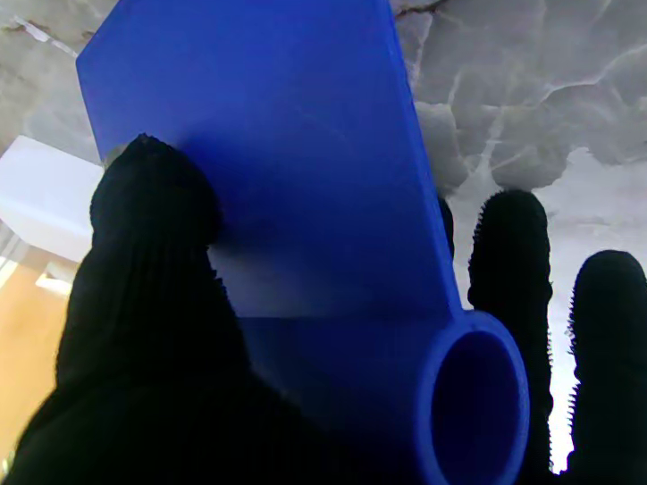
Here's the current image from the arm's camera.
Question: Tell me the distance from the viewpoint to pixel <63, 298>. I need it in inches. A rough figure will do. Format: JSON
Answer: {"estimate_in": 20}

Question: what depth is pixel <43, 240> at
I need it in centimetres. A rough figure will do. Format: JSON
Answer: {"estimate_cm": 23}

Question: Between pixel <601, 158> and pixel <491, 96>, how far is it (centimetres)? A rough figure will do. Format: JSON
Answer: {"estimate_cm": 3}

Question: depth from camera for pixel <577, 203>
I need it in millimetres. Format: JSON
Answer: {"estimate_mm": 127}

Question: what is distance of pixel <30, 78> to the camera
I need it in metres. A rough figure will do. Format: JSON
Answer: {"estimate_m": 0.17}

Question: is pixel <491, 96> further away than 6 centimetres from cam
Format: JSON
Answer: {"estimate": true}

